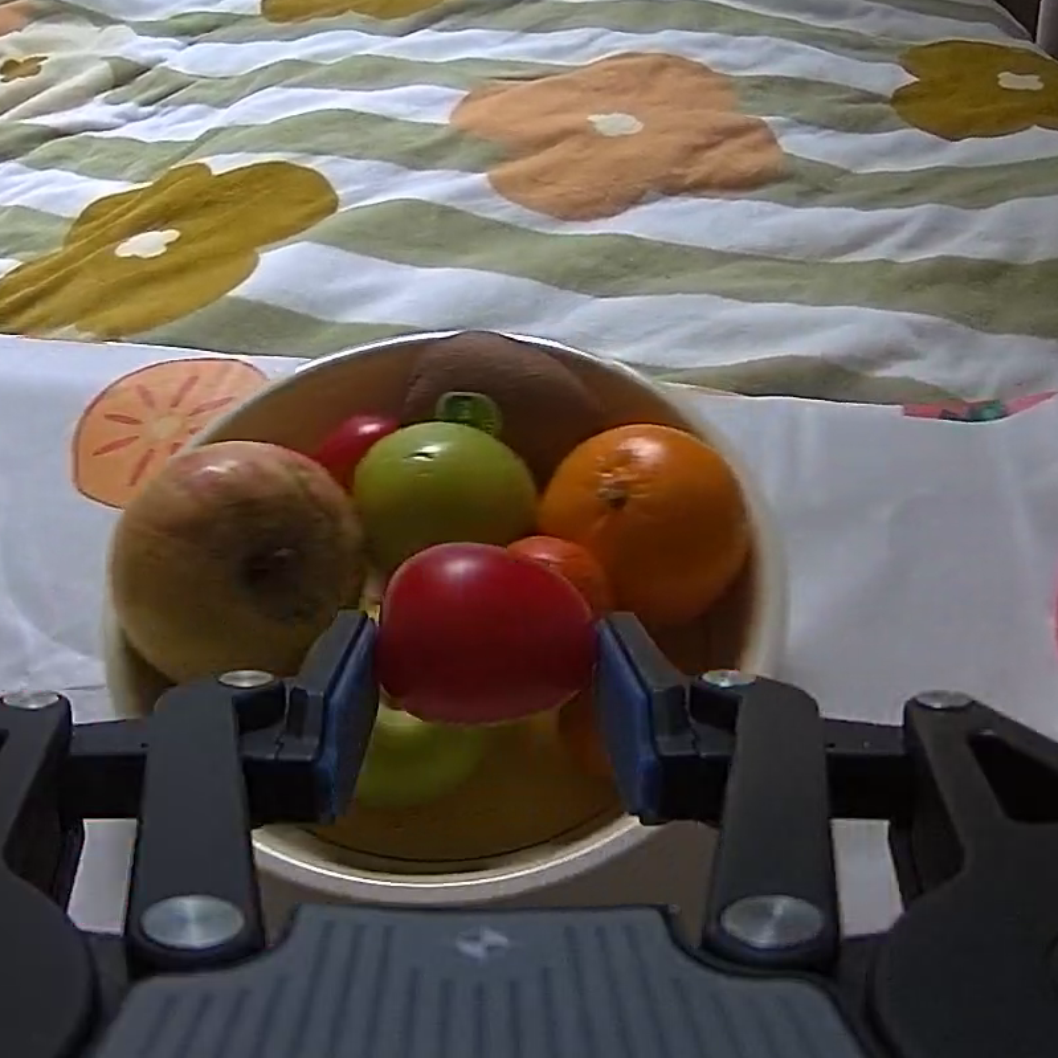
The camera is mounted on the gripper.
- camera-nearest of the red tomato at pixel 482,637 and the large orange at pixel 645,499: The red tomato
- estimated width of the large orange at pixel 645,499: 58 mm
